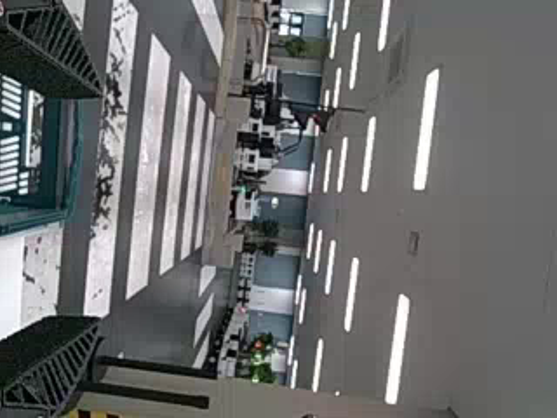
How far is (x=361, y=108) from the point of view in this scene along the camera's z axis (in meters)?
7.48

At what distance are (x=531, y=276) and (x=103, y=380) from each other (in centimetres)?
304.5

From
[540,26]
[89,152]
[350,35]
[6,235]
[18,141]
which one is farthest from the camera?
[350,35]

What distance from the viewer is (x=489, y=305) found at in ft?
8.91

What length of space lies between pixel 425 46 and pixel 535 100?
92.78 inches

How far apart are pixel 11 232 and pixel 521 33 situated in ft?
10.95

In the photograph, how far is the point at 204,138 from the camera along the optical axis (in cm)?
568.3

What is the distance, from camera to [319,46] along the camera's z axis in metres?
14.08

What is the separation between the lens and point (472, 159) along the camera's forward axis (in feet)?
10.48

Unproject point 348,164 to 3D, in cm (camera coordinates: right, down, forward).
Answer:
(145.6, -93.7, 811.1)

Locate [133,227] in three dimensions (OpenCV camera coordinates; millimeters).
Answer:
(-1227, 154, 3081)

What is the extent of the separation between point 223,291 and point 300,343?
9.581ft

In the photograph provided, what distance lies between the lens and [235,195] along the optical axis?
9226 millimetres

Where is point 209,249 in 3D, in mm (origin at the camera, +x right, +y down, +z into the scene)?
(-1264, 744, 6800)

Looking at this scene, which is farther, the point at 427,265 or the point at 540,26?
the point at 427,265

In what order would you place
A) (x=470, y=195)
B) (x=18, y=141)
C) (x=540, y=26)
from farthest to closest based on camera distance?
(x=470, y=195) → (x=540, y=26) → (x=18, y=141)

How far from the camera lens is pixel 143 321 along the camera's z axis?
3672 millimetres

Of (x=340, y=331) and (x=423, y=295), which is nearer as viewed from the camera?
(x=423, y=295)

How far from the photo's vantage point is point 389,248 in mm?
4976

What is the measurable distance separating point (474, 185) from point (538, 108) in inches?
30.78

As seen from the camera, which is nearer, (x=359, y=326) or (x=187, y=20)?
(x=187, y=20)

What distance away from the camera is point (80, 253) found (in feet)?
7.31

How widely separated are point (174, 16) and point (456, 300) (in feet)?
11.73
